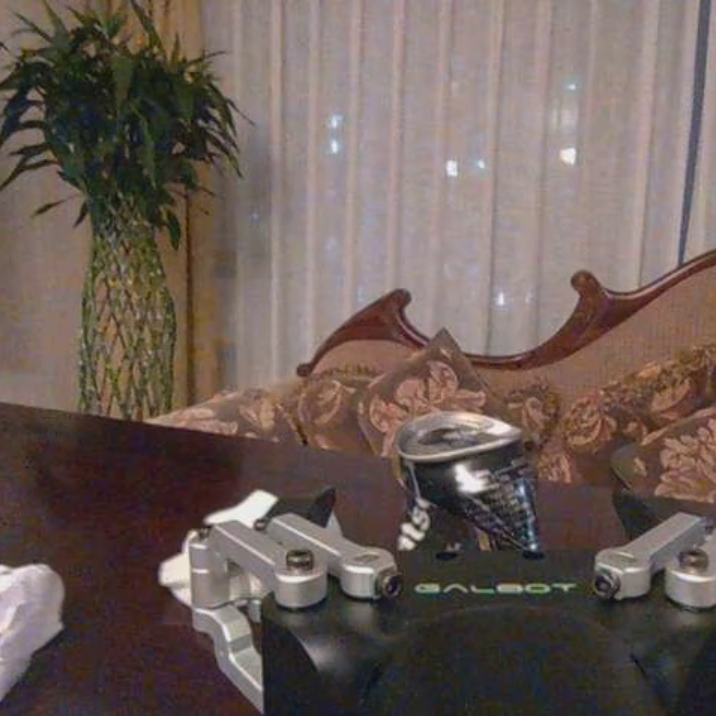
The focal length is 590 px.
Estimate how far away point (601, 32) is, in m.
2.14
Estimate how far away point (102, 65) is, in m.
1.77
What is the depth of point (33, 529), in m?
0.36
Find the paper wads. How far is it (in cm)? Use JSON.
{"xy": [11, 622], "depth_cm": 23.4}
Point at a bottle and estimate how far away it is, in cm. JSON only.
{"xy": [469, 478], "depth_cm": 23.3}
